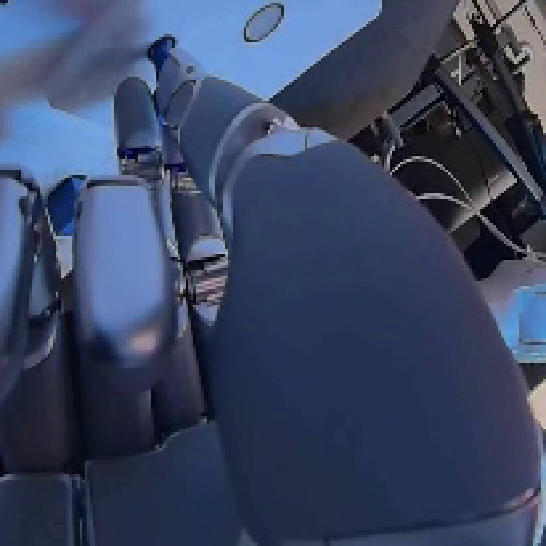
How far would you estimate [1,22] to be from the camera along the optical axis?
0.234ft

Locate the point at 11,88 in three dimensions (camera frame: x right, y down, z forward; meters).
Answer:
(-0.089, -0.047, 0.093)

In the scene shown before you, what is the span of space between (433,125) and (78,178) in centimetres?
161.6

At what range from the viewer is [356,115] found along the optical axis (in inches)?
20.06

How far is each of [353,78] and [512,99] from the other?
19.31 inches

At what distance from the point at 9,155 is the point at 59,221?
0.145 ft

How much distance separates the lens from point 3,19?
7.1cm

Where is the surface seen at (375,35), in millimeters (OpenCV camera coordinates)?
(89, -160, 266)

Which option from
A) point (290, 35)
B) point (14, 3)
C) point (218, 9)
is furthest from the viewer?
point (290, 35)

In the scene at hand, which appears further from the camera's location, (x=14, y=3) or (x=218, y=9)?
(x=218, y=9)

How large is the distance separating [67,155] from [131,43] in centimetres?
6.1

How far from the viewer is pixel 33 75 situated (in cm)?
9.6

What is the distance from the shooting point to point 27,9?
0.243 feet

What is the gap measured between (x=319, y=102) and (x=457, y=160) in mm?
1335

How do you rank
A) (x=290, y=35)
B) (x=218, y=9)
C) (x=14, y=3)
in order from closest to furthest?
1. (x=14, y=3)
2. (x=218, y=9)
3. (x=290, y=35)

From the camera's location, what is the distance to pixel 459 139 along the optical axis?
1.399 m

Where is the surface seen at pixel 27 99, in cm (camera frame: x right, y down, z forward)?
(-8.9, -4.7, 10.2)

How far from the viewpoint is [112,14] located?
0.095m

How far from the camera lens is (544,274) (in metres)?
0.422

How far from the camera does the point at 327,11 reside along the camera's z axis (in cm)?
18.1

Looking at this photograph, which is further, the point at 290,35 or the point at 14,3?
the point at 290,35

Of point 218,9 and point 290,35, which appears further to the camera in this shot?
point 290,35
